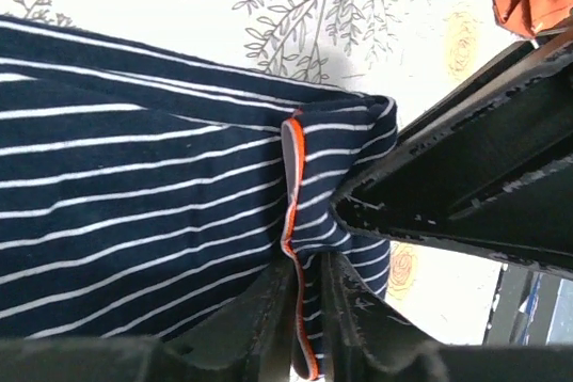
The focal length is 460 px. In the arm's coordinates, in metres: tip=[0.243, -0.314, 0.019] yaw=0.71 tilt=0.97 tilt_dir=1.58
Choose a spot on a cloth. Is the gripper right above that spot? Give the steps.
Cloth: at (73, 191)
Where the gripper would land: (307, 263)
Error right in the image ~ -0.067 m
Error up in the image ~ 0.030 m
Image right, in the arm's axes = (cos(yaw), sin(yaw)) = (cos(0.71), sin(0.71)) = (0.758, 0.652)
Image up, in the arm's axes = (-sin(yaw), cos(yaw)) = (-0.652, 0.758)
Move = error right * image right + error up * image up = -0.067 * (0.758, 0.652) + 0.030 * (-0.652, 0.758) = (-0.070, -0.021) m
New position = tip + move = (0.243, -0.314) + (-0.070, -0.021) = (0.173, -0.335) m
Distance to move = sqrt((-0.070)**2 + (-0.021)**2) = 0.073 m
Lined up (within 0.02 m)? 0.073 >= 0.02, so no
